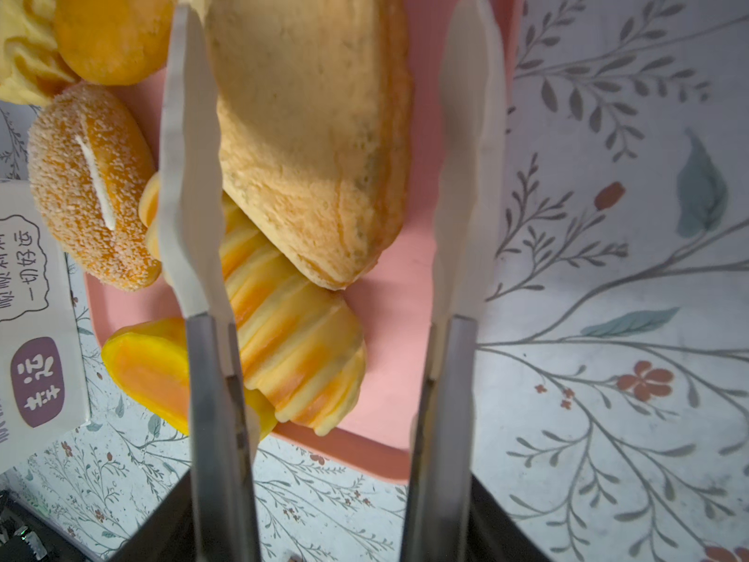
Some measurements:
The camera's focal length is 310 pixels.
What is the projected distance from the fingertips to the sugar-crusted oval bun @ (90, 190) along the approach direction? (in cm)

approx. 10.3 cm

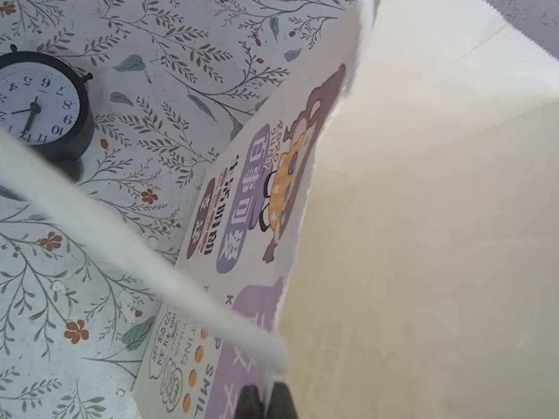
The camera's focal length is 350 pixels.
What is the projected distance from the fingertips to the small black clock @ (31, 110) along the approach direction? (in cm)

approx. 23.8 cm

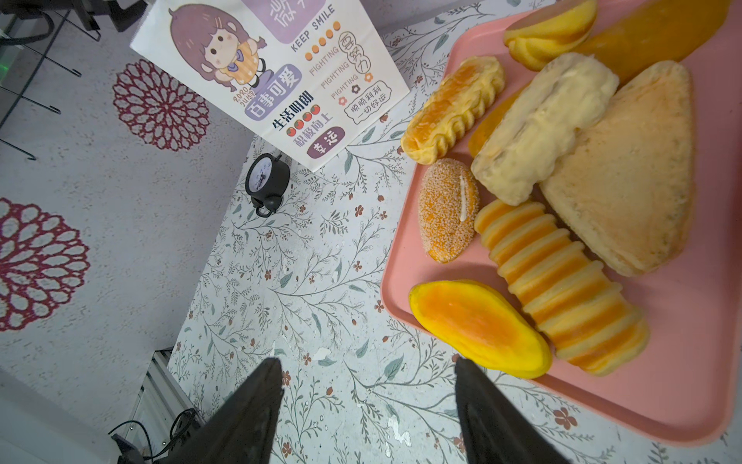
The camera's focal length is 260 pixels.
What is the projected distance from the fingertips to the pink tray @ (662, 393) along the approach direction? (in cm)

approx. 5.0 cm

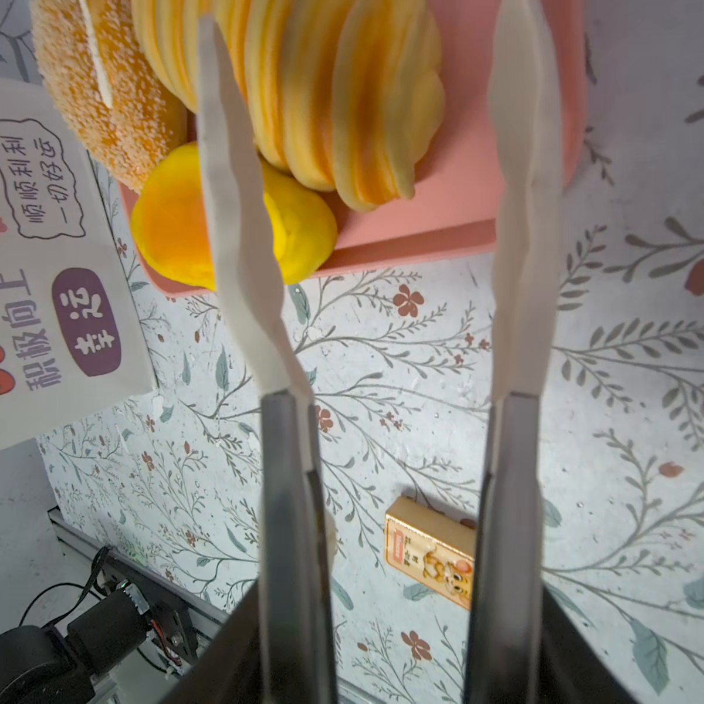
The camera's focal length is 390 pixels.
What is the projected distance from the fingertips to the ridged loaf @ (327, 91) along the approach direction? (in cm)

approx. 7.6 cm

